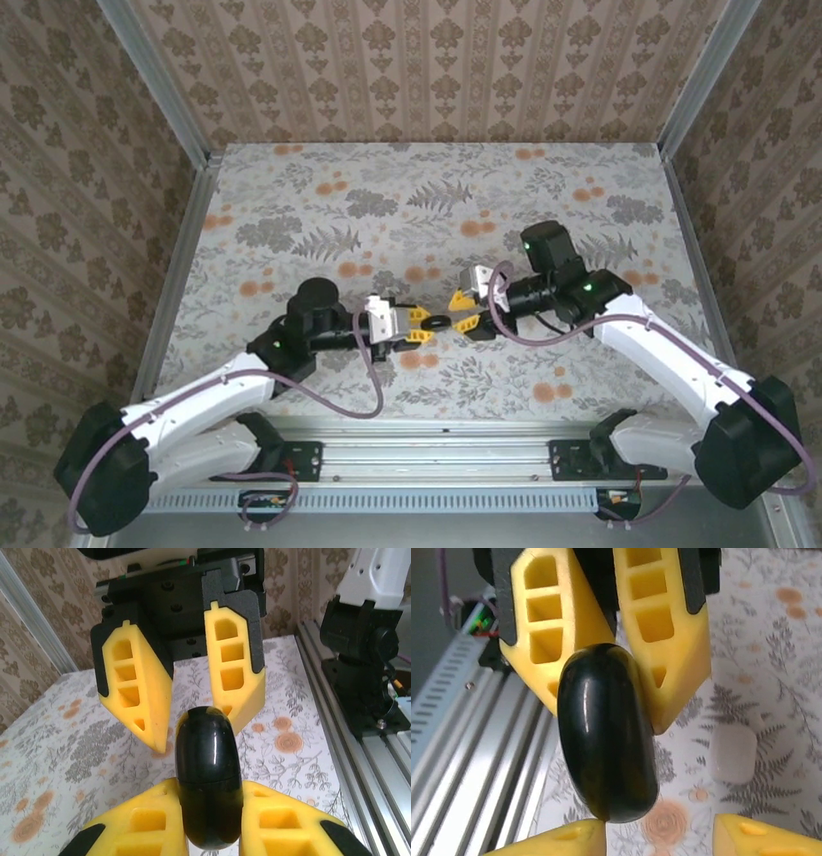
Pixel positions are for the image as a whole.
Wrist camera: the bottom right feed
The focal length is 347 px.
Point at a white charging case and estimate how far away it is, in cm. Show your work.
Pixel: (733, 753)
Opposite edges: (709, 753), (756, 753)
Apparent span = 756 - 709 = 47 px
Real span ≈ 4.4 cm
Distance from the camera = focal length * real span / apparent span = 347 * 4.4 / 47 = 32.5 cm
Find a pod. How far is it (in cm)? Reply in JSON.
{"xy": [608, 731], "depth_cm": 8.0}
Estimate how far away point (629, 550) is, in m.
0.106
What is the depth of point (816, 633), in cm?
46.1
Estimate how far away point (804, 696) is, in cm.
39.1
